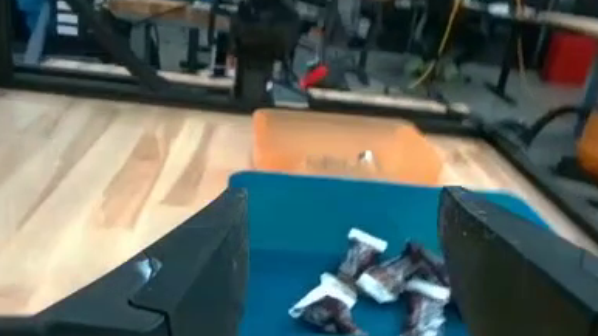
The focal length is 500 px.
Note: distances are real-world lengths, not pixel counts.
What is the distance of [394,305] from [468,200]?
1.117ft

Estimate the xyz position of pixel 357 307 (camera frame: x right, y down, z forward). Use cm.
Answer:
(4.7, 11.1, 41.3)

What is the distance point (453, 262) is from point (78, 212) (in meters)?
0.499

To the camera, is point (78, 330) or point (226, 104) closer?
point (78, 330)

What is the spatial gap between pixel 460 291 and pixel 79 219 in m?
0.487

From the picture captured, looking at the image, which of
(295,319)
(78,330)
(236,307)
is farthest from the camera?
(295,319)

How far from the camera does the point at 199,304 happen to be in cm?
6.9

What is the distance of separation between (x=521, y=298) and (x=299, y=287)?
362 millimetres

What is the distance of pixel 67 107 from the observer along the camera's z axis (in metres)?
0.831

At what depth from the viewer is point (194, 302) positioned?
6.7cm

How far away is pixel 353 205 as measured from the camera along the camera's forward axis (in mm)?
441

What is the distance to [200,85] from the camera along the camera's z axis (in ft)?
2.755

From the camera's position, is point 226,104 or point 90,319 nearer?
point 90,319

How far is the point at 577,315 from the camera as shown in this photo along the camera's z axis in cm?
6.5

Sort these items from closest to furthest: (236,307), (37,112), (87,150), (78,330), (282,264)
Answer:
1. (78,330)
2. (236,307)
3. (282,264)
4. (87,150)
5. (37,112)

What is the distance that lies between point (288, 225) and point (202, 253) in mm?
368

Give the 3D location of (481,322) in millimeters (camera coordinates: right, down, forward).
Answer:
(32, 27, 91)

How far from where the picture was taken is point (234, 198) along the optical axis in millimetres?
98

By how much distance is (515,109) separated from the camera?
343.2cm

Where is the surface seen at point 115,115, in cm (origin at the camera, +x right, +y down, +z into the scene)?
(-29.8, -8.7, 82.4)

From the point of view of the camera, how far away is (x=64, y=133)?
0.726 m

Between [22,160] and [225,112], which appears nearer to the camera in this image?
[22,160]

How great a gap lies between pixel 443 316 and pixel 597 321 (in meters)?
0.370
